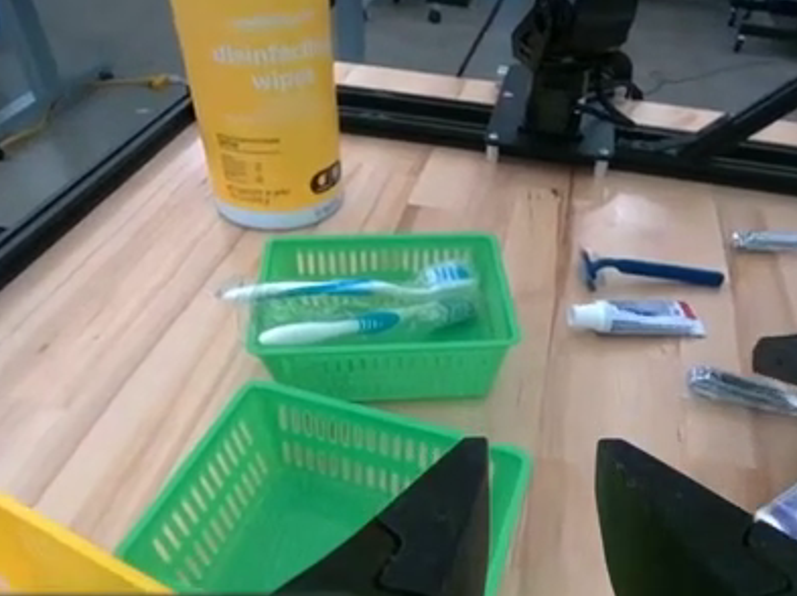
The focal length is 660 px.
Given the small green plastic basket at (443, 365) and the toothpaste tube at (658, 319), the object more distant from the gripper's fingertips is the toothpaste tube.
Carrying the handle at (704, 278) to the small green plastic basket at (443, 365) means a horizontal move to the left in the frame.
